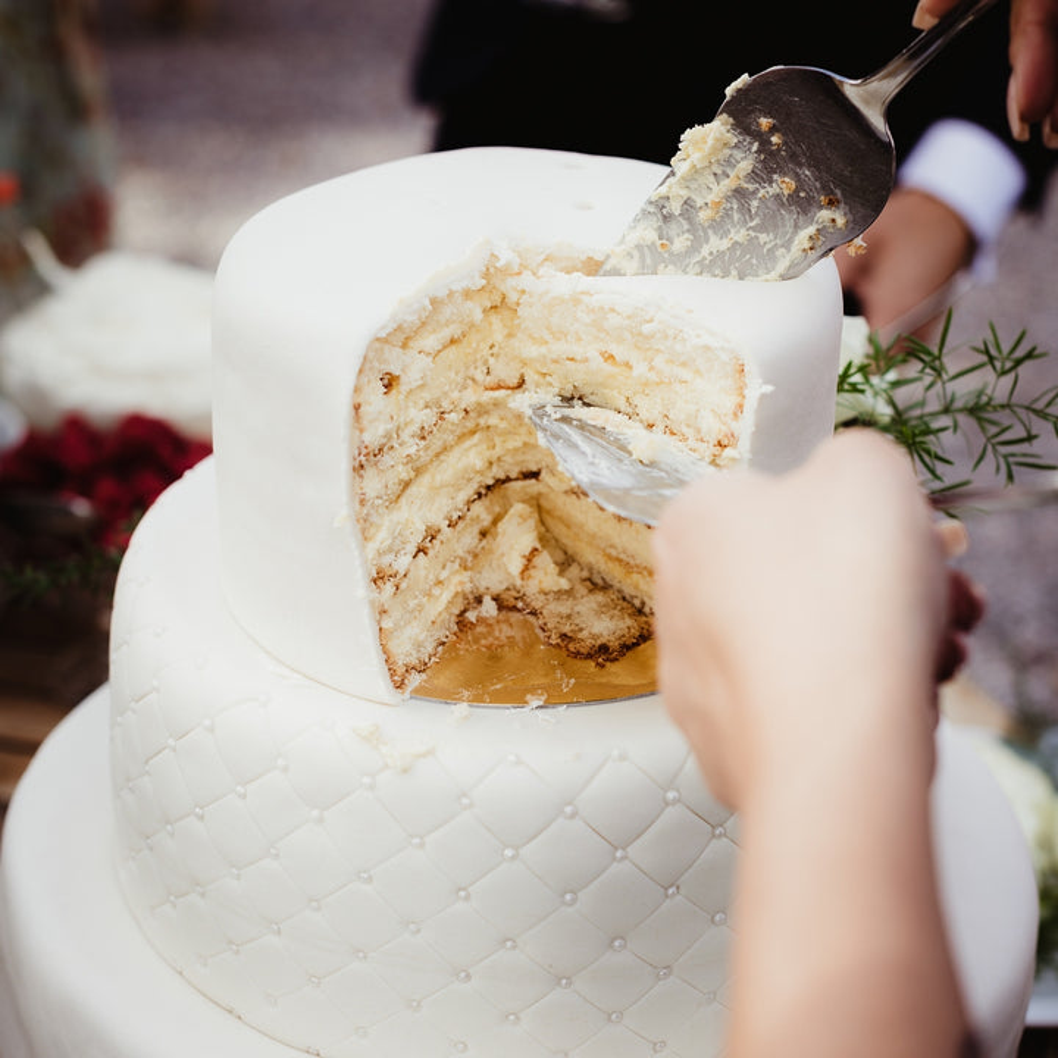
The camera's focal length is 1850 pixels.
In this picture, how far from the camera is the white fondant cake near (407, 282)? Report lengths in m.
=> ~0.562 m
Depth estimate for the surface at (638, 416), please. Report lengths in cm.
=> ~61.4 cm
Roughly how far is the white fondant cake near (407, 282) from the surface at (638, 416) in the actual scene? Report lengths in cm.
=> ~9.7 cm
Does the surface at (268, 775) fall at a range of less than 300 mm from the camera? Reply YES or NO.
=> NO
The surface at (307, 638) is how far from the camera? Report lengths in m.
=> ~0.582 m
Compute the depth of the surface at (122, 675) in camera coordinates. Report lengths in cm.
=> ~61.8 cm
